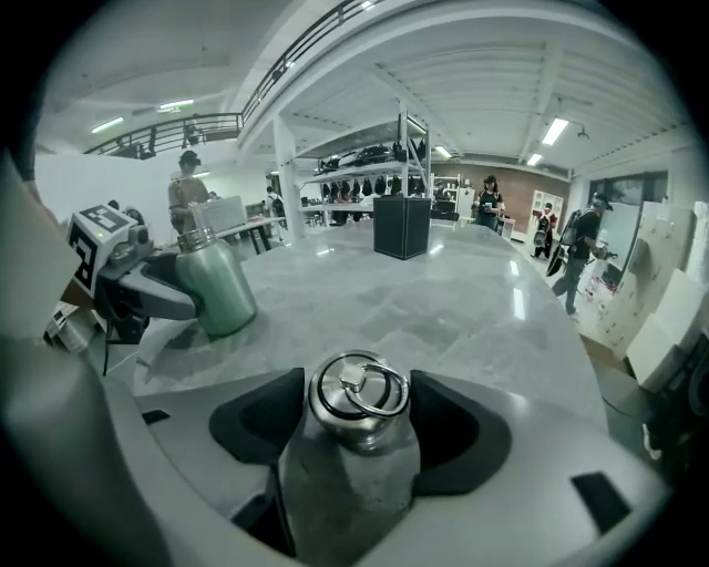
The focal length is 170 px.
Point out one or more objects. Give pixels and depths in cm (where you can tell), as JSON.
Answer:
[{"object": "black box", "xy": [402, 226], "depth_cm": 28.9}, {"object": "steel lid", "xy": [353, 410]}]

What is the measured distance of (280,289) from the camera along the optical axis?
25.0 centimetres

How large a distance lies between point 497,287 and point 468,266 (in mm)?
83

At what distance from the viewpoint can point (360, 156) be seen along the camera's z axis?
58.15 inches

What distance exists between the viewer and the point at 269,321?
18.3cm

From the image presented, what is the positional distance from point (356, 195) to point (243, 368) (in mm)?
2761

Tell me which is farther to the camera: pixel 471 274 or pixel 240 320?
pixel 471 274

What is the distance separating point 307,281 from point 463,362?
0.778ft

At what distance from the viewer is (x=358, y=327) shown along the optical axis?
170 millimetres

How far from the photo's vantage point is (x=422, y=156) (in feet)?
4.917

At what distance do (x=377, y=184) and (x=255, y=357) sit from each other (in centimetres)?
246.6

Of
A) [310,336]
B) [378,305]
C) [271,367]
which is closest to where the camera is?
[271,367]

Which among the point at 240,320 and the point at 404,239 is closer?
the point at 240,320

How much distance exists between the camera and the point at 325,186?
275.9 centimetres

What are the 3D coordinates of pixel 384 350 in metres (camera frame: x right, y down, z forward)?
(0.026, 0.054, 0.141)

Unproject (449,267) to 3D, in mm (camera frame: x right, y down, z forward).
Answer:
(176, -41, 288)

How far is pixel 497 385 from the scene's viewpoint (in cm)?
9.7

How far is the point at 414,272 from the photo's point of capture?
27.2 cm
